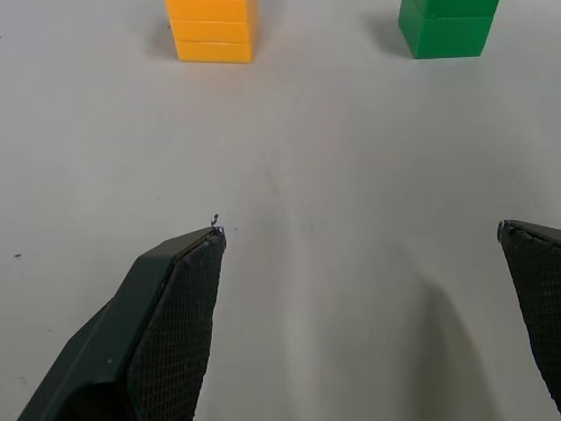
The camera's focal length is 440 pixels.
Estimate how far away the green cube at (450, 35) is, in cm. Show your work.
Actual size ~ 4.3 cm
Edge pixels: (400, 23), (484, 44)
Size in pixels = sqrt((484 - 400)**2 + (44 - 23)**2) = 87 px
Depth = focal length * actual size / size in pixels = 440 * 4.3 / 87 = 21.7 cm
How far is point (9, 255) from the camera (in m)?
0.134
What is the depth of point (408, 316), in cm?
12.4
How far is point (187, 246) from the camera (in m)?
0.083
